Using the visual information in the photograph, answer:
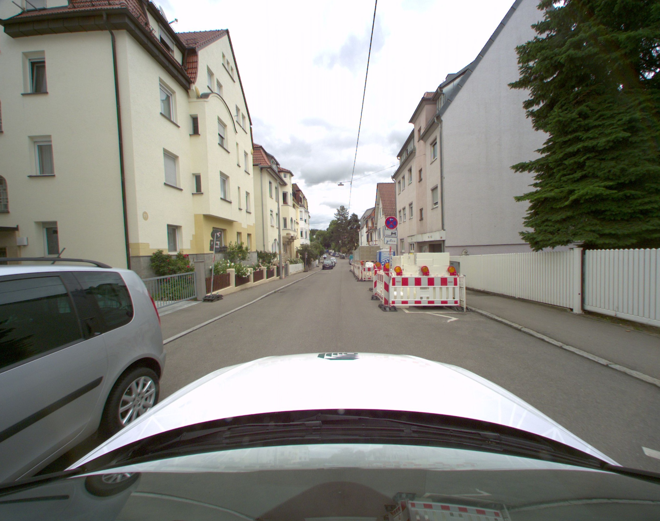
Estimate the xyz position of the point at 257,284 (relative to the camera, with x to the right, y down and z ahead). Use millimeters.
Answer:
(-5074, 1664, 16179)

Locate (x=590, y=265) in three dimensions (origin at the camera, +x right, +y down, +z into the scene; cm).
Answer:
(627, 17, 605)

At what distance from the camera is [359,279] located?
17.9 meters

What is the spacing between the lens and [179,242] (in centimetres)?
1264

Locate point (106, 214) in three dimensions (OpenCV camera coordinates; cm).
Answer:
(-918, -177, 994)

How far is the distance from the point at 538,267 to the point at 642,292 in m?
2.53

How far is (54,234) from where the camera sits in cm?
1064

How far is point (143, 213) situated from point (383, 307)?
10.3 meters

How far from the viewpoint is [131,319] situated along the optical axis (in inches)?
92.8

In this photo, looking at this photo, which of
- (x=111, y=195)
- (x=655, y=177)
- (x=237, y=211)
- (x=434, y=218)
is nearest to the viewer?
(x=655, y=177)

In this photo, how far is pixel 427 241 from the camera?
1663 centimetres

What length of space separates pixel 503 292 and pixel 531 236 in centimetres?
293

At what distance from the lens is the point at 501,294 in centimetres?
920

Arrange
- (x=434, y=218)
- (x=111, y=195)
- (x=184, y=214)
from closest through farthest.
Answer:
1. (x=111, y=195)
2. (x=184, y=214)
3. (x=434, y=218)

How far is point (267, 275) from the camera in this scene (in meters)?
18.7

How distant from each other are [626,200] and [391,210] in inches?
984

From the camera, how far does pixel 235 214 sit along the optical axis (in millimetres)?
17015

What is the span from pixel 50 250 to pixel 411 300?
48.4 feet

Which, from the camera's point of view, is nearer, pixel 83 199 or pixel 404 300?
pixel 404 300

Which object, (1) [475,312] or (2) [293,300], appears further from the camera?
(2) [293,300]

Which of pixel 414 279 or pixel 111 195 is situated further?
pixel 111 195

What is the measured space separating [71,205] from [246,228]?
10648 mm

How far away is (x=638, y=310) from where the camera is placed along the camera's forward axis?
5072 millimetres
